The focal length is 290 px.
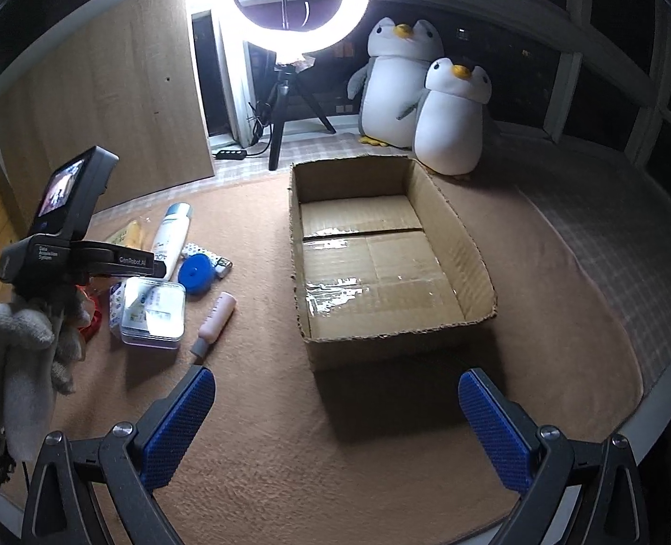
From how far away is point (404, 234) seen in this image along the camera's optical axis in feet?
1.167

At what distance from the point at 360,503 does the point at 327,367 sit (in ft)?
0.400

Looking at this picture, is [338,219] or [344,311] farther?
[338,219]

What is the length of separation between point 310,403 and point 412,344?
0.100 m

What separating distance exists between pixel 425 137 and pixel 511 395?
385mm

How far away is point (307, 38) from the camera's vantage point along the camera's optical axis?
1.114 feet

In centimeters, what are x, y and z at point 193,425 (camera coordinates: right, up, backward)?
(-5.1, -5.4, -8.5)

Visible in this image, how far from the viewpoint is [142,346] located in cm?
23.9

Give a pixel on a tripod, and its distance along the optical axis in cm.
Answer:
(287, 75), 42.2 cm

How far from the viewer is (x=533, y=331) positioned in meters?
0.264

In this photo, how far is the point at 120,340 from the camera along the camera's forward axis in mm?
269

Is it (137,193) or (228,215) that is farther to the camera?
(137,193)

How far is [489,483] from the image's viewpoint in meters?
0.172

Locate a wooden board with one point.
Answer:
(99, 114)

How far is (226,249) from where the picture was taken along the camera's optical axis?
0.357 meters

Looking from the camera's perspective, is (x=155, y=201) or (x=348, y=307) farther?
(x=155, y=201)

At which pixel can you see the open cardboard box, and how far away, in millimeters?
(380, 259), 330 millimeters

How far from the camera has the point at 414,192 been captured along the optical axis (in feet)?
1.246

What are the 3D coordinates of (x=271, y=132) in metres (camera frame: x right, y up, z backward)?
(-0.138, 0.305, -0.567)

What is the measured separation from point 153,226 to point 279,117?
0.926 ft
